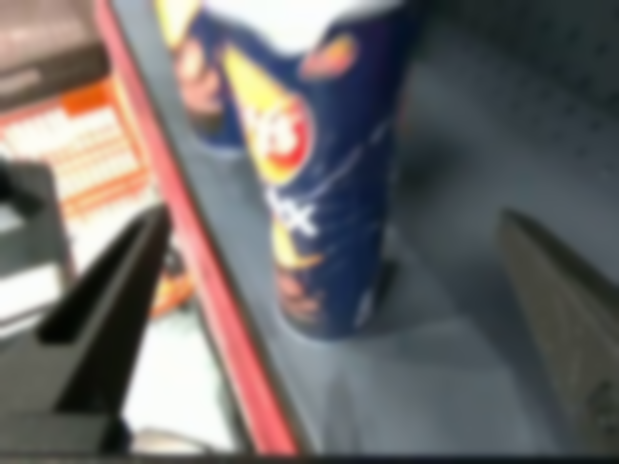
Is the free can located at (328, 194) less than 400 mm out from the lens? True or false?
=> true
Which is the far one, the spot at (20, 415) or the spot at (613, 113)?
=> It's the spot at (613, 113).
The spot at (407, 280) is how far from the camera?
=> Looks like 301 mm.
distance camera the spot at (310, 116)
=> I'd say 134 mm.
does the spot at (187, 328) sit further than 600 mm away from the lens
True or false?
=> true
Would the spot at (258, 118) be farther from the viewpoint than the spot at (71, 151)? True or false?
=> false
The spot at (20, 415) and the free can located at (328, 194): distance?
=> ~118 mm
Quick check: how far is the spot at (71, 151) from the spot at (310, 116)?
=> Approximately 790 mm.
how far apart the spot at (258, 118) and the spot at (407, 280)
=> My estimate is 194 mm.
